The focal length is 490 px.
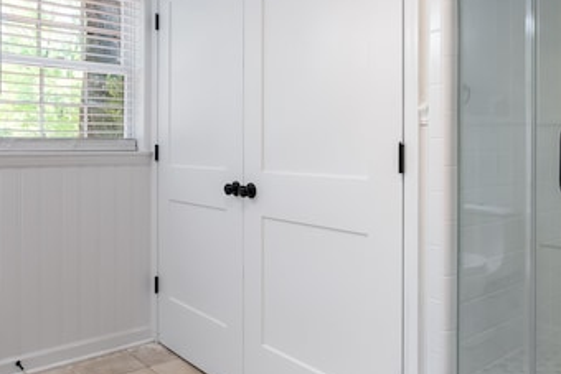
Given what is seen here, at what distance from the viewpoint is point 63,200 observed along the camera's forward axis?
2556 millimetres

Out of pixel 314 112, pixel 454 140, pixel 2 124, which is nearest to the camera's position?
pixel 454 140

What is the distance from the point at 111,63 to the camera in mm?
2767

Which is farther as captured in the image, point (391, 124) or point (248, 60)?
point (248, 60)

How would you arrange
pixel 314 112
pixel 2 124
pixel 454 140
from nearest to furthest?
pixel 454 140 → pixel 314 112 → pixel 2 124

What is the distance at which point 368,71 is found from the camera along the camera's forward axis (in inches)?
70.6

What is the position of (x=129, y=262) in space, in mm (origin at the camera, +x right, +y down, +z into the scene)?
(-917, 455, 2874)

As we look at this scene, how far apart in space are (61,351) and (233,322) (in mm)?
1011

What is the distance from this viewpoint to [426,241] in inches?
66.5

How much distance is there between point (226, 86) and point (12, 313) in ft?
5.32

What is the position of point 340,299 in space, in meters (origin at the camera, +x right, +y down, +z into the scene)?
(0.21, 0.42, 1.95)

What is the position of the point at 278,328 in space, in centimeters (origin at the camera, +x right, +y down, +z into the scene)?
(-3, 62, 221)

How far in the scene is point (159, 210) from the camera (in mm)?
2902

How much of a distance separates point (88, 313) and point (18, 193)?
0.80 meters

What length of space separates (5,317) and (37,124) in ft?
3.36

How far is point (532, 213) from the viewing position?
1.66 metres

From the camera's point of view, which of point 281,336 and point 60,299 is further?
point 60,299

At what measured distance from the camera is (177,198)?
2747 millimetres

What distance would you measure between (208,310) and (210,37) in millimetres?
1428

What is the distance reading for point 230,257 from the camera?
2433 mm

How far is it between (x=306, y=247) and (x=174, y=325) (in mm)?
1193

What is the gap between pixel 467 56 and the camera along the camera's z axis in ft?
5.37

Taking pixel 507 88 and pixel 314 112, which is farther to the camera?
pixel 314 112
